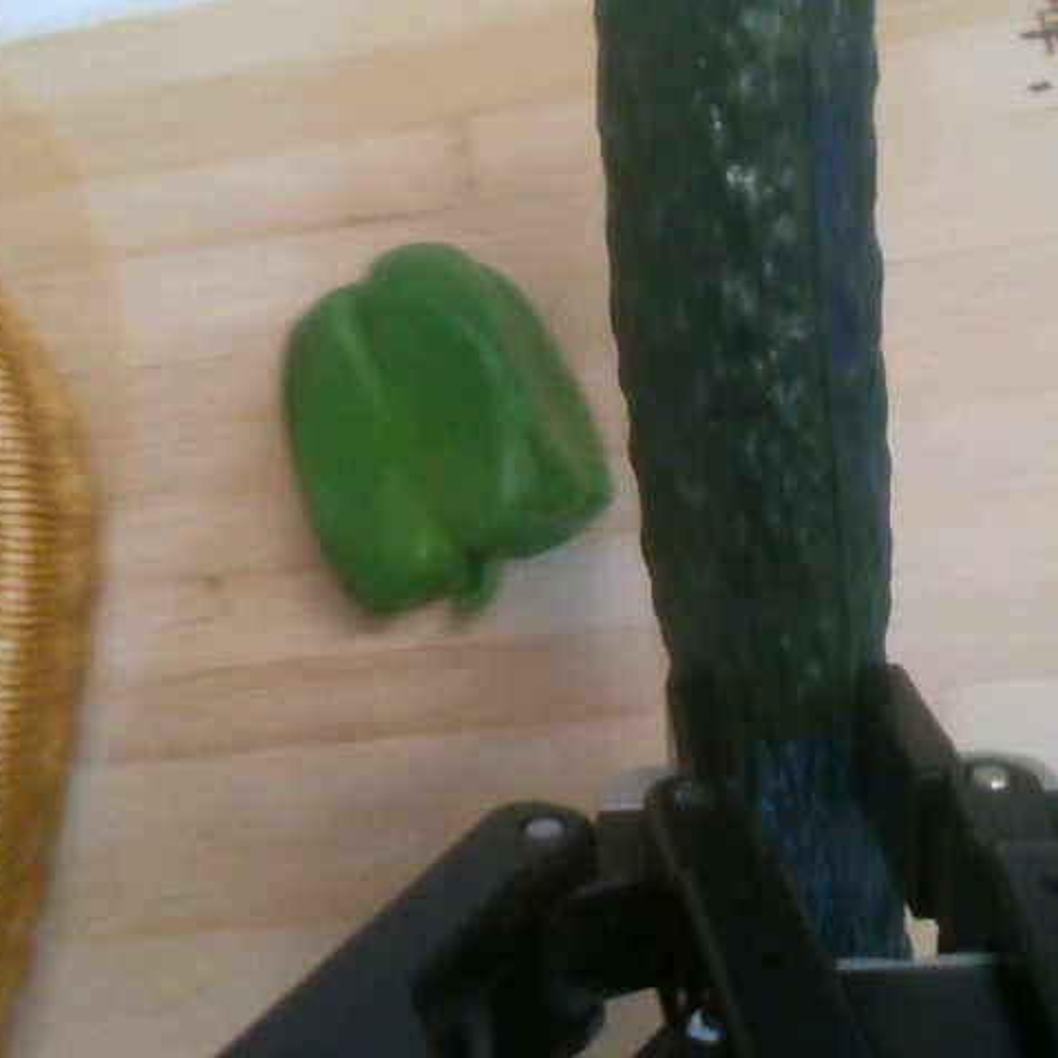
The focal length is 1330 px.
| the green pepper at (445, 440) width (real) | 7.2 cm |
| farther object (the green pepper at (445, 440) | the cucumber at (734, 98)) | the green pepper |
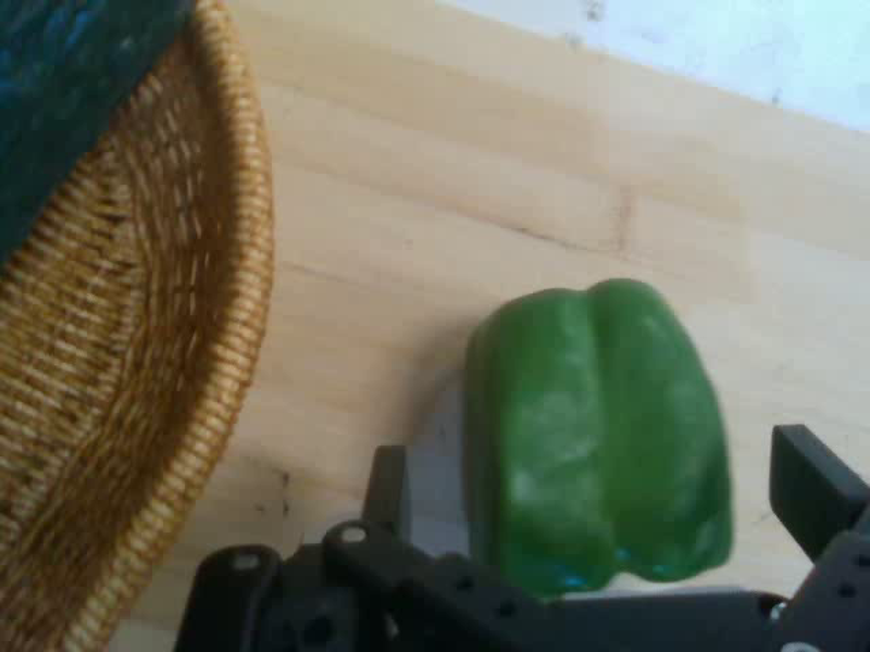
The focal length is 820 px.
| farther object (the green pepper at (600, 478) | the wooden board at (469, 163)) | the wooden board |
